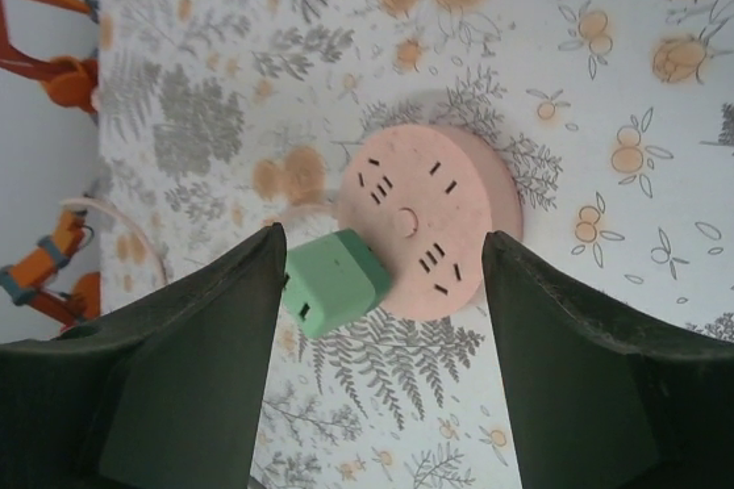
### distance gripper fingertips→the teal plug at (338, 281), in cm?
10.6 centimeters

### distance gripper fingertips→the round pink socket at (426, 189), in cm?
10.8 centimeters

